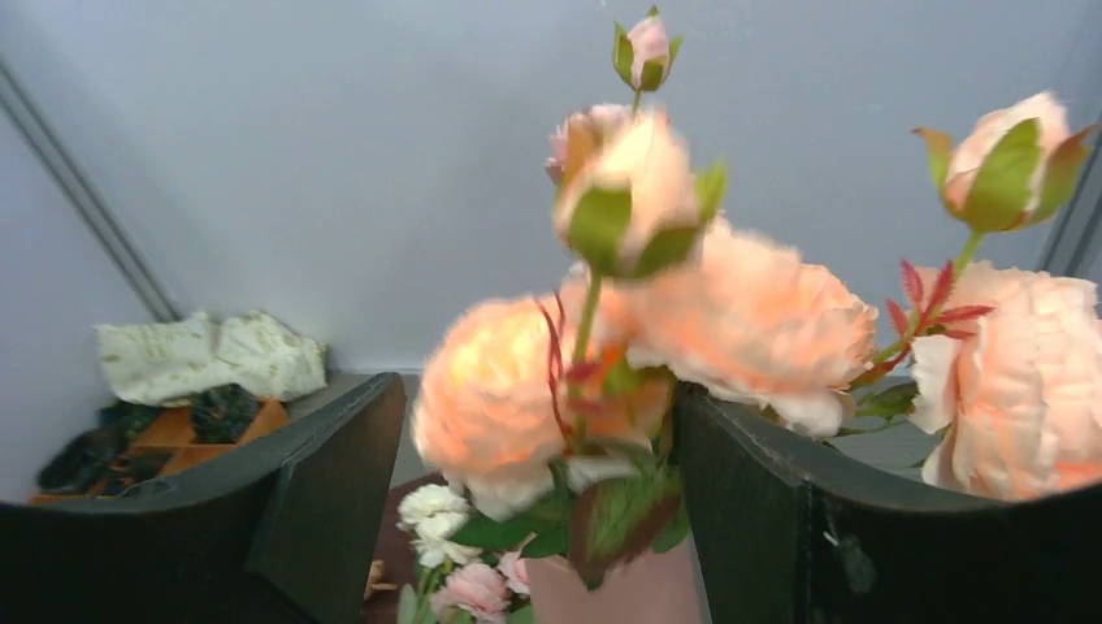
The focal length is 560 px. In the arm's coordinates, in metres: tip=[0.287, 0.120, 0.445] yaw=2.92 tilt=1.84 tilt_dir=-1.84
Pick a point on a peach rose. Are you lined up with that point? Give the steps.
Peach rose: at (1007, 380)
Spot straight below the gripper: (533, 387)
Gap right in the picture ≈ 0.123 m
Gap up in the picture ≈ -0.004 m
Picture right, in the arm's axes = (cos(yaw), sin(yaw)) = (cos(2.92), sin(2.92)) = (-0.976, 0.220)
Picture up, in the arm's axes = (-sin(yaw), cos(yaw)) = (-0.220, -0.976)
Move = gap right × picture right + gap up × picture up = 0.123 × (-0.976, 0.220) + (-0.004) × (-0.220, -0.976) = (-0.119, 0.031) m
Target = tip + move = (0.287, 0.120) + (-0.119, 0.031) = (0.168, 0.151) m
Distance to move = √((-0.119)² + 0.031²) = 0.123 m
Lined up (within 0.02 m)? 0.123 ≥ 0.02, so no
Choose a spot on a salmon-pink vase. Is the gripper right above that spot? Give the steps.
Salmon-pink vase: at (645, 594)
Spot straight below the gripper: (533, 387)
Gap right in the picture ≈ 0.023 m
Gap up in the picture ≈ 0.042 m, after correcting for the viewing angle (in raw pixels, the point is below the landing spot)
Picture right, in the arm's axes = (cos(yaw), sin(yaw)) = (cos(2.92), sin(2.92)) = (-0.976, 0.220)
Picture up, in the arm's axes = (-sin(yaw), cos(yaw)) = (-0.220, -0.976)
Move = gap right × picture right + gap up × picture up = 0.023 × (-0.976, 0.220) + 0.042 × (-0.220, -0.976) = (-0.032, -0.036) m
Target = tip + move = (0.287, 0.120) + (-0.032, -0.036) = (0.255, 0.084) m
Distance to move = √((-0.032)² + (-0.036)²) = 0.048 m
Lined up (within 0.02 m)? 0.048 ≥ 0.02, so no
